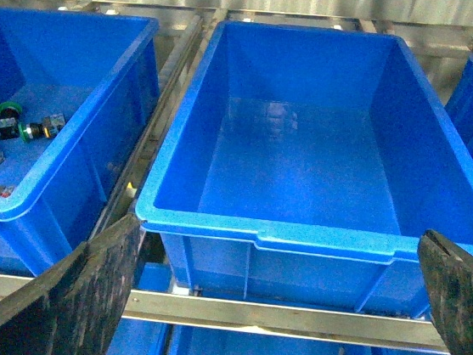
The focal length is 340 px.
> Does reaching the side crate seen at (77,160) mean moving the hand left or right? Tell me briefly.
Hmm, left.
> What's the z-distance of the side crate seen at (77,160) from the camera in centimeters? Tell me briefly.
Roughly 42.0 cm.
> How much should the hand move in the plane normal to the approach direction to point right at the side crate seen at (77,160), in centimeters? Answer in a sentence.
The gripper should go 21.9 cm to the left and 14.6 cm down.
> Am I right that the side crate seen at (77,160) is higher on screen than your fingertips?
Yes.
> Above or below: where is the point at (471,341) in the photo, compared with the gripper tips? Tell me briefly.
The point at (471,341) appears below the gripper tips in the photo.
